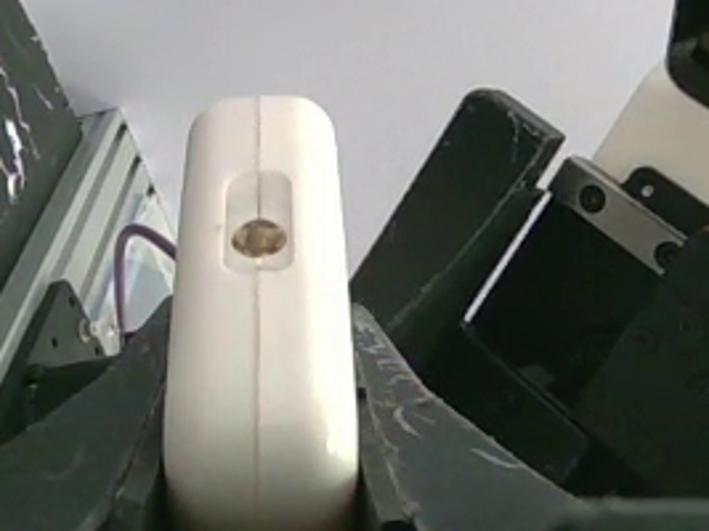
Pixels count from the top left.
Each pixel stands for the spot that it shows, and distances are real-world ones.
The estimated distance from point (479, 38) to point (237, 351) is 701 mm.
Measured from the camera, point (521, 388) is 225 mm away.
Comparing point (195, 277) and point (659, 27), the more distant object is point (659, 27).
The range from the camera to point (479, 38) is 763 mm.
